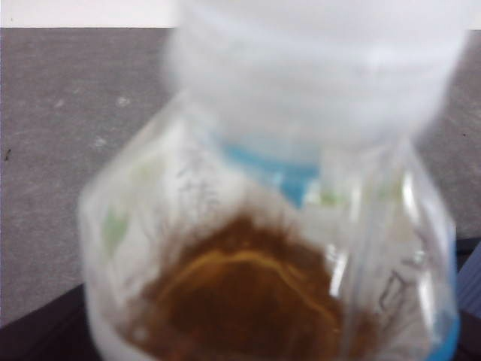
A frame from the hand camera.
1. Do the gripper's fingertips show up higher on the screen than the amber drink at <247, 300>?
yes
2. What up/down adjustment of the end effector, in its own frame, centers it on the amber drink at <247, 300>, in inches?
2.5 inches down
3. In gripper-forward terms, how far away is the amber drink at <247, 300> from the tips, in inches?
2.2 inches
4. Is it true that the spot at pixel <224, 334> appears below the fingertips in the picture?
yes
